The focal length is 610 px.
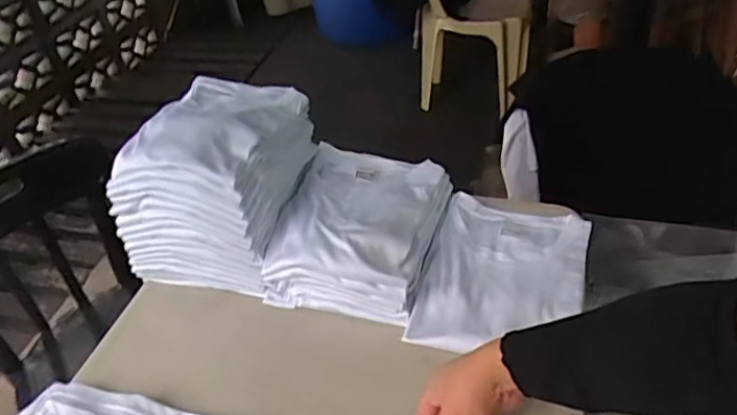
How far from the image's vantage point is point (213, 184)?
0.741 m

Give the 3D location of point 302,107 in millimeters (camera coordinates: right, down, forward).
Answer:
(-98, -148, 898)

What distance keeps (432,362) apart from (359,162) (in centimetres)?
33.8

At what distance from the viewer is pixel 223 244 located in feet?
2.601

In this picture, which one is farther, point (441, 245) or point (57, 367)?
point (57, 367)

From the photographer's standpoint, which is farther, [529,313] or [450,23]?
[450,23]

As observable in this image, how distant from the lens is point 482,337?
0.739m

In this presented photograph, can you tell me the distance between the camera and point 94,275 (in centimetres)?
234.0

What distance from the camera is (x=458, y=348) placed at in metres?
0.737

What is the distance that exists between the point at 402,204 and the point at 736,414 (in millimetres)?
521

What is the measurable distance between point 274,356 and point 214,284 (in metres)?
0.151

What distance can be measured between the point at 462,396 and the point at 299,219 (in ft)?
1.200

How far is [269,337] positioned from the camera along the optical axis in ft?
2.606

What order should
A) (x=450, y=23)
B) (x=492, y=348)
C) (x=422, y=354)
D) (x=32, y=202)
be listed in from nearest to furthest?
(x=492, y=348)
(x=422, y=354)
(x=32, y=202)
(x=450, y=23)

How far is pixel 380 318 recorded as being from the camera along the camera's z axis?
2.597ft

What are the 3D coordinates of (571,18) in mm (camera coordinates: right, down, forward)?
(913, -852, 2723)

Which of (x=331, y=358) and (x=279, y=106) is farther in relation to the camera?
(x=279, y=106)

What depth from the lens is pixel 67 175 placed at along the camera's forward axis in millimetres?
1758

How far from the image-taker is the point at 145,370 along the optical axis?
0.784 m

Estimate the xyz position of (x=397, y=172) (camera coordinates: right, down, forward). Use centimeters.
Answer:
(4.4, -5.3, 91.8)

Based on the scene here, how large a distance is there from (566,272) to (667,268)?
22.07 inches

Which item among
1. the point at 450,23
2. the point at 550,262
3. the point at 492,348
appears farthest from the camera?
the point at 450,23

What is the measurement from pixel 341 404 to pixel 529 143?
0.733 metres
